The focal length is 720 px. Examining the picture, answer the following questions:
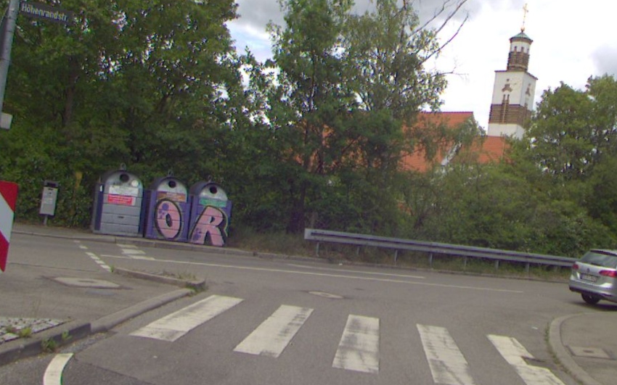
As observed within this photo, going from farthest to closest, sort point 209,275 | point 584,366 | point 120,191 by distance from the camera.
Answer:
1. point 120,191
2. point 209,275
3. point 584,366

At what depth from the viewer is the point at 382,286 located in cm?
1607

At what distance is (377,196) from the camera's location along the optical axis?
21.5 m

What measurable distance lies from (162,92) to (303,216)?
17.9 ft

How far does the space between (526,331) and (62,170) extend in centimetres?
1342

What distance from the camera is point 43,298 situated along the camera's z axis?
8566 millimetres

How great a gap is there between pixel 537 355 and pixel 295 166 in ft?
41.4

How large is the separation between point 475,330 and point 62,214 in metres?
12.6

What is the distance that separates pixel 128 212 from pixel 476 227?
1166 cm

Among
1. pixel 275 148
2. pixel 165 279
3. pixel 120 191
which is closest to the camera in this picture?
pixel 165 279

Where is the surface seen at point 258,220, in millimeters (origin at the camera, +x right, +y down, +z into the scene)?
(-1525, 819, 22360)

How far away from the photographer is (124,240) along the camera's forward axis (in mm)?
18502

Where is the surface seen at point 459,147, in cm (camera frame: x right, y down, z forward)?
(518, -148, 2430)

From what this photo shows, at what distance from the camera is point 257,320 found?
9.50 meters

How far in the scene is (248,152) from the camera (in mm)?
21163

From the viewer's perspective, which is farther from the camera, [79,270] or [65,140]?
[65,140]

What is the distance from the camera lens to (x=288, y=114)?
813 inches

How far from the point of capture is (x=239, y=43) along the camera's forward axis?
21.5 meters

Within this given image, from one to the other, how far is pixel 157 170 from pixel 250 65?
4078 mm

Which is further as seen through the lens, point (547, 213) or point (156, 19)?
point (547, 213)

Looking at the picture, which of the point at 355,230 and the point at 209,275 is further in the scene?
the point at 355,230

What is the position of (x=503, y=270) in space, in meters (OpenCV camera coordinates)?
(6.54, 2.52, 23.58)

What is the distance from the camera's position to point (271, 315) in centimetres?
1005
